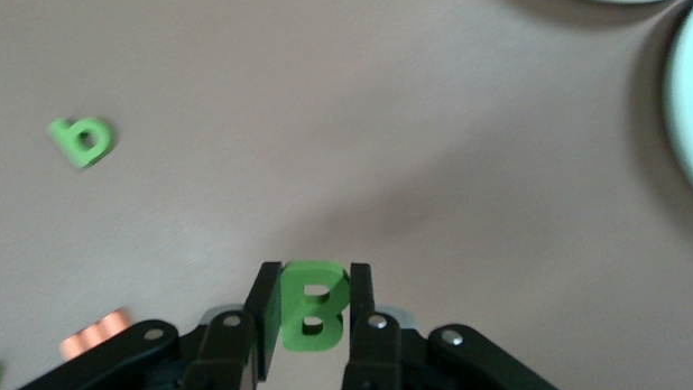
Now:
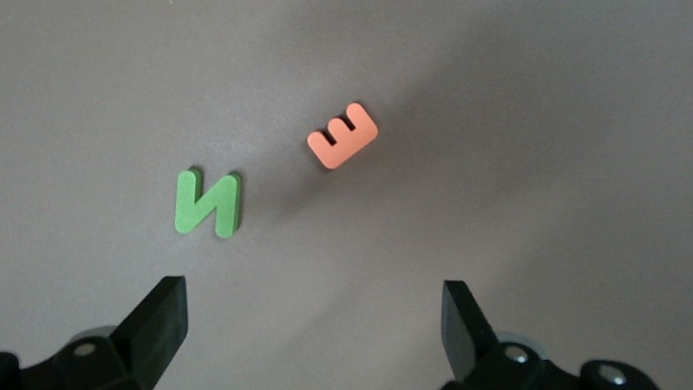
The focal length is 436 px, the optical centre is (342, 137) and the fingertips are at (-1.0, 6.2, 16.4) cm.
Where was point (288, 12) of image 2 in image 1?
[70, 229]
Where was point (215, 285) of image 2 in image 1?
out of view
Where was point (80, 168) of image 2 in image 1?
out of view
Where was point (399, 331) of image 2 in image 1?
out of view
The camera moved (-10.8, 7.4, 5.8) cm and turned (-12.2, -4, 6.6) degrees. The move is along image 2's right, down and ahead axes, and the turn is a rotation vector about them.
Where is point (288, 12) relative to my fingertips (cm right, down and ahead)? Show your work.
Match in image 1: (70, 229)
Lens distortion: small
Without the rotation = (70, 229) rotated by (12.2, 4, -6.6) degrees = (124, 160)
Shift in x = 124 - 288 = -164 px
Pixels from centre = 124 - 342 = -218 px
Depth = (focal length · move right - pixels from centre · move ahead) / shift = (436 · (-10.8) - (-218) · 5.8) / (-164) = (-4708.8 - (-1264.4)) / (-164) = -3444.4 / (-164) = 21.0 cm
Right of the camera = (x - centre x) · depth / focal length = (288 - 342) · 21.0 / 436 = -2.6 cm
Down from the camera = (y - centre y) · depth / focal length = (12 - 137) · 21.0 / 436 = -6.0 cm
Offset = (right, down, depth) - fingertips = (-2.6, -6.0, 21.0) - (-1.0, 6.2, 16.4) = (-1.6, -12.2, 4.6) cm
Between the fingers? no
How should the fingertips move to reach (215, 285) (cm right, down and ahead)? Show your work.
Match in image 1: out of view, so can't triangulate
Depth by eye ≈ 22.5 cm
Right of the camera = (x - centre x) · depth / focal length = (215 - 342) · 22.5 / 436 = -6.6 cm
Down from the camera = (y - centre y) · depth / focal length = (285 - 137) · 22.5 / 436 = 7.6 cm
Offset = (right, down, depth) - fingertips = (-6.6, 7.6, 22.5) - (-1.0, 6.2, 16.4) = (-5.6, 1.4, 6.1) cm
Between the fingers? no
